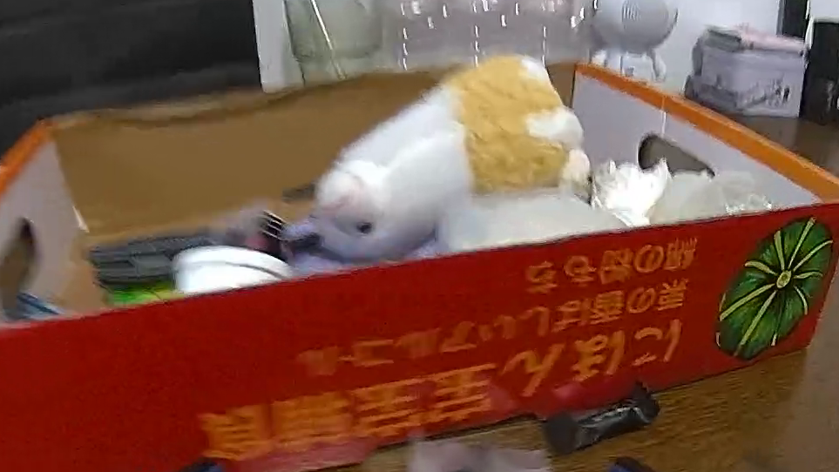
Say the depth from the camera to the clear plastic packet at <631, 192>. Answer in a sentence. The depth of the clear plastic packet at <631, 192> is 0.295 m.
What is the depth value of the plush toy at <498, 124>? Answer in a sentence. The picture puts the plush toy at <498, 124> at a depth of 0.251 m.
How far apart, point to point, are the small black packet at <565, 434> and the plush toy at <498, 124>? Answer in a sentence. The small black packet at <565, 434> and the plush toy at <498, 124> sit about 0.124 m from each other.
